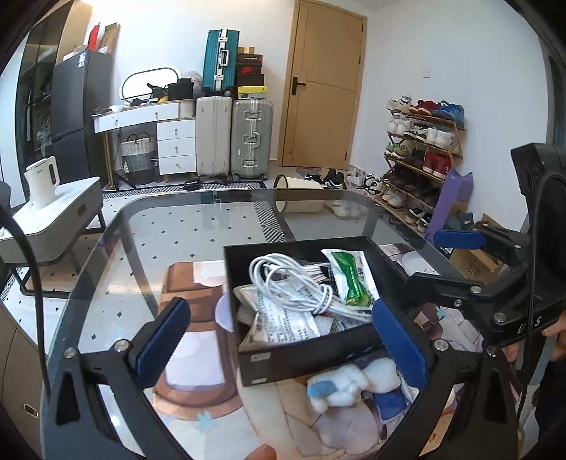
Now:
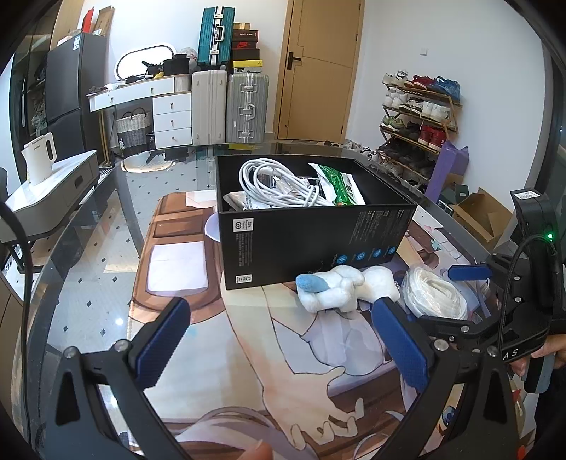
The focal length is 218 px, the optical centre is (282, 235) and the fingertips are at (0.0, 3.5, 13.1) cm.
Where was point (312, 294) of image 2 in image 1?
[322, 399]
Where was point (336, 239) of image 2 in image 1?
[346, 345]
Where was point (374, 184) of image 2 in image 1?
[384, 265]
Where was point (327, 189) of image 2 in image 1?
[339, 278]
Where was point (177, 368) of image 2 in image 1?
[200, 455]
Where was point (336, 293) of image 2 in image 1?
[343, 396]
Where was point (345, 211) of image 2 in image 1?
[355, 331]
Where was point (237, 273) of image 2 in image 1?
[253, 378]
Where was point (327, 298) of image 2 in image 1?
[335, 400]
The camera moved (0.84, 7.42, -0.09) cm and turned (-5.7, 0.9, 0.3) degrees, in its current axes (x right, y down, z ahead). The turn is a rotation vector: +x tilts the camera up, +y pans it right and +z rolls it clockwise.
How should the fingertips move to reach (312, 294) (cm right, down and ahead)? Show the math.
In image 1: (322, 399)
Lens distortion: too large to triangulate
Depth by eye ≈ 14.9 cm
Right of the camera ≈ 2.2 cm
Down from the camera ≈ 4.2 cm
Offset = (right, down, depth) − fingertips = (2.2, 4.2, 14.9) − (0.0, 3.5, 13.1) = (2.2, 0.7, 1.8) cm
Would closing now pinch that exact spot? no
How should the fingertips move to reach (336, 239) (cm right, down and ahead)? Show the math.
In image 1: (346, 345)
Lens distortion: too large to triangulate
Depth by eye ≈ 17.1 cm
Right of the camera ≈ 4.4 cm
Down from the camera ≈ 0.3 cm
Offset = (right, down, depth) − fingertips = (4.4, 0.3, 17.1) − (0.0, 3.5, 13.1) = (4.4, -3.2, 4.0) cm
Would closing now pinch that exact spot? no
